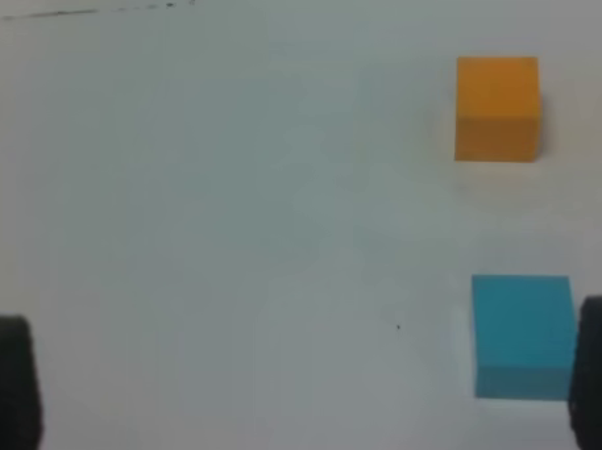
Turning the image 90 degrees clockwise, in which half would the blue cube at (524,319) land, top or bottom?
bottom
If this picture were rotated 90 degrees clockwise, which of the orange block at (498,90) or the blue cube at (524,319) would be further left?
the blue cube
